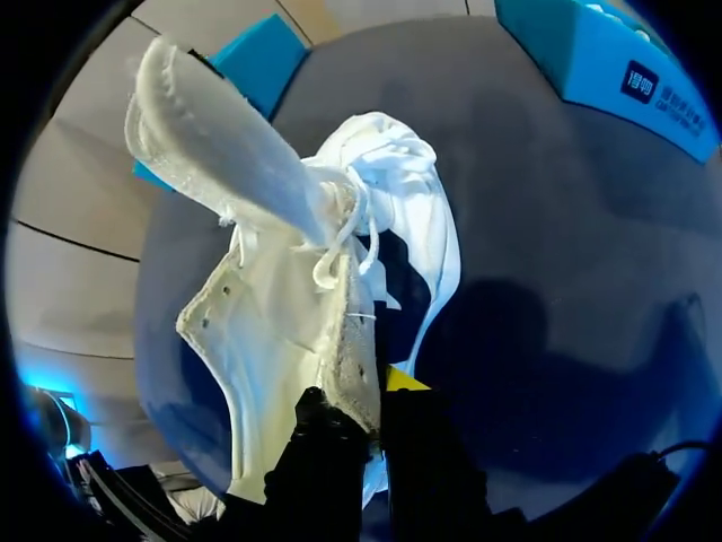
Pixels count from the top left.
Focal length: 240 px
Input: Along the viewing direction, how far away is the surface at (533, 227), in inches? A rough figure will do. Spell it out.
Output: Six inches.
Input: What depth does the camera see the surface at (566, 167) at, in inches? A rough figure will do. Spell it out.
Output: Six inches.
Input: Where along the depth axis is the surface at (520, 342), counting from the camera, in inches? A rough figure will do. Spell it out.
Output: Five inches.
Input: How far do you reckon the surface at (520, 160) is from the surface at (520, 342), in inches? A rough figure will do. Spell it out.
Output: Six inches.
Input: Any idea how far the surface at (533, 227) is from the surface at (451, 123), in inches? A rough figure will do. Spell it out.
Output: Five inches.
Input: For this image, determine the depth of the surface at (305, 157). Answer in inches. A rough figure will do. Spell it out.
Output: Nine inches.
